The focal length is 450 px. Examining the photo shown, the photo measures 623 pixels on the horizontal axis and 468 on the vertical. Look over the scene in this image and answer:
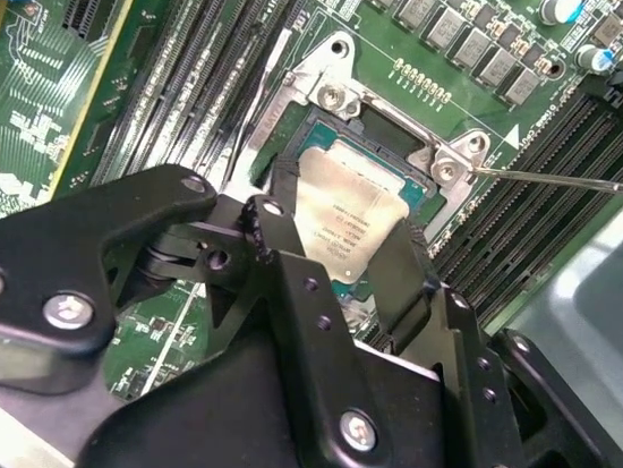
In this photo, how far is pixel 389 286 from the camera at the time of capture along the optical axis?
142 millimetres

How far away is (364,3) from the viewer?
13.4 centimetres

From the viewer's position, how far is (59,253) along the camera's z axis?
7.1 centimetres

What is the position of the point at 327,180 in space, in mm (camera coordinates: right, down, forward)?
(5, -18, 150)

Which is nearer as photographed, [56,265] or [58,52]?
[56,265]

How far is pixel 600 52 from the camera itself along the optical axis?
0.443 ft

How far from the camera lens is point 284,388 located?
2.86 inches

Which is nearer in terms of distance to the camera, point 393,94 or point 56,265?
point 56,265

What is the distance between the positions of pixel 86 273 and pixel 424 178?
4.55 inches

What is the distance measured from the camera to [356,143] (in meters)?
0.15

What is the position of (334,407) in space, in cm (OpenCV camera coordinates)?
(0.3, 2.5, 6.5)

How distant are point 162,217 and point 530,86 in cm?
11.8

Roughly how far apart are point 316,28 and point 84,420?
0.12 m

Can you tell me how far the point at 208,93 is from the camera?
5.64 inches

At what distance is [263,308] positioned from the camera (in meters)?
0.09

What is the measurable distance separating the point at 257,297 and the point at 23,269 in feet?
0.14

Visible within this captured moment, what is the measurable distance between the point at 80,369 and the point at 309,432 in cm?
3.3

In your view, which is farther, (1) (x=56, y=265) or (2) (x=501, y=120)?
(2) (x=501, y=120)

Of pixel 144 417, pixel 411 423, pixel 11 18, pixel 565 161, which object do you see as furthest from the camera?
pixel 565 161

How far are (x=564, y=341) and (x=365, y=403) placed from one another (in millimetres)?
129

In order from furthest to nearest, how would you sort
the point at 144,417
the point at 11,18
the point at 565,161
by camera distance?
the point at 565,161 > the point at 11,18 > the point at 144,417

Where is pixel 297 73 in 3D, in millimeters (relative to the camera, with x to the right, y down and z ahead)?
(-4, -51, 142)

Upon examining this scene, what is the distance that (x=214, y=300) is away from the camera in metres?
0.11
